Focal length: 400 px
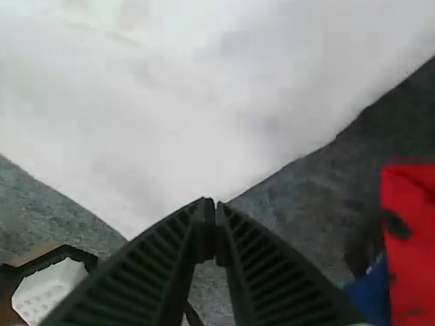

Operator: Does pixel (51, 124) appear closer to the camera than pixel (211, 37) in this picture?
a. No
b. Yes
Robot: a. No
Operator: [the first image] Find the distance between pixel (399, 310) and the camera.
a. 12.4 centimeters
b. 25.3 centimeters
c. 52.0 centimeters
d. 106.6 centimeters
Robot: a. 12.4 centimeters
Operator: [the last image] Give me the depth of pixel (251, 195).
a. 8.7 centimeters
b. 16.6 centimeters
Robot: b. 16.6 centimeters
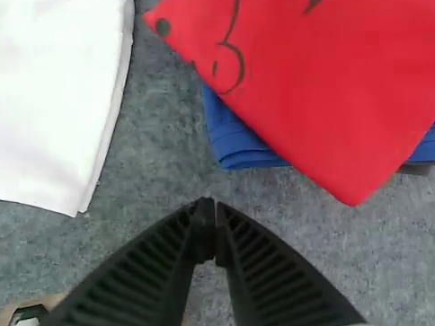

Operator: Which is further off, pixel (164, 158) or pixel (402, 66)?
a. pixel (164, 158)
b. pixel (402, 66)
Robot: a. pixel (164, 158)
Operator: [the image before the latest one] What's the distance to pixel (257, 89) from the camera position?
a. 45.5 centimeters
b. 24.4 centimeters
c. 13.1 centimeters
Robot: c. 13.1 centimeters
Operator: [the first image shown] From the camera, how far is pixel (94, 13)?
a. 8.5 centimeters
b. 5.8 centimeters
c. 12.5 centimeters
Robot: c. 12.5 centimeters
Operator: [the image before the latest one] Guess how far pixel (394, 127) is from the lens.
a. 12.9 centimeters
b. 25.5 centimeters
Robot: a. 12.9 centimeters
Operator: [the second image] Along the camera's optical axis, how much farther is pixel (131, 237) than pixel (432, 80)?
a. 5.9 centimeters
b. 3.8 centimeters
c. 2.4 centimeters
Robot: b. 3.8 centimeters
